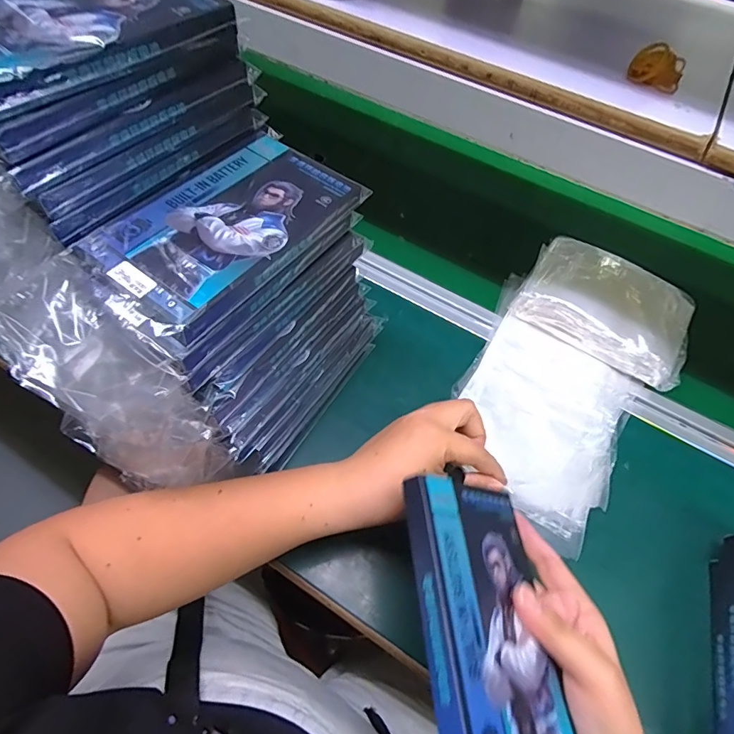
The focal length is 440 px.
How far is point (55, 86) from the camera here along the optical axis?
0.723 ft

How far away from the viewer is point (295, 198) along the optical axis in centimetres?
30.1

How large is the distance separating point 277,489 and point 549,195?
63.5 centimetres

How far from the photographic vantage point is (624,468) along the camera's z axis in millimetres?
422

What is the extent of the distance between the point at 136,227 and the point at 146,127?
0.060m

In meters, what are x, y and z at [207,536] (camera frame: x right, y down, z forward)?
(-0.103, 0.110, 0.288)

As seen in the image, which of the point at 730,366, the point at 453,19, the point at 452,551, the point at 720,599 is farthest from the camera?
the point at 730,366

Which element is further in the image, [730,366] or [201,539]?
[730,366]

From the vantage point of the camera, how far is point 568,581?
309 millimetres

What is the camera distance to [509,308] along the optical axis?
491 mm

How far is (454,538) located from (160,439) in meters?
0.193

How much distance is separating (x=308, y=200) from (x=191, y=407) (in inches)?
6.22

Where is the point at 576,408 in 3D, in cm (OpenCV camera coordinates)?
(20.7, 4.1, 44.3)

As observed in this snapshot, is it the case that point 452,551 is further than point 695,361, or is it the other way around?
point 695,361

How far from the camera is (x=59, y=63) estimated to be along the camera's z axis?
0.220 metres

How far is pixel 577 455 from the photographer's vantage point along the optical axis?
416mm

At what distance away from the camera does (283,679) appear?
370mm

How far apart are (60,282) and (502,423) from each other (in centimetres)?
36.5

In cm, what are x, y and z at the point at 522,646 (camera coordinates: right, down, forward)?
(8.8, 15.9, 25.7)

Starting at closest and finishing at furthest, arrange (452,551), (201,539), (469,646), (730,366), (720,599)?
(469,646) < (452,551) < (201,539) < (720,599) < (730,366)

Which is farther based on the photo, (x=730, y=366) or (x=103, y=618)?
(x=730, y=366)

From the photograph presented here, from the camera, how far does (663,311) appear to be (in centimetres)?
48.3
